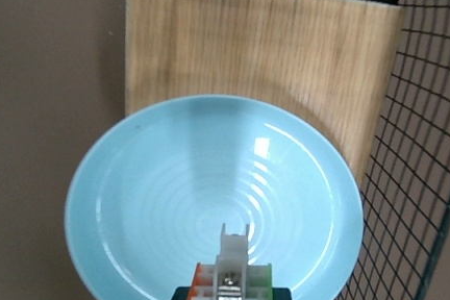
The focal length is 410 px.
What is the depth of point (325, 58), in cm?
23.4
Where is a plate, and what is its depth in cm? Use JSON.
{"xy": [193, 164], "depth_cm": 25.2}
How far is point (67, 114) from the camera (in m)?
0.393
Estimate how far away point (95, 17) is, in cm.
36.0
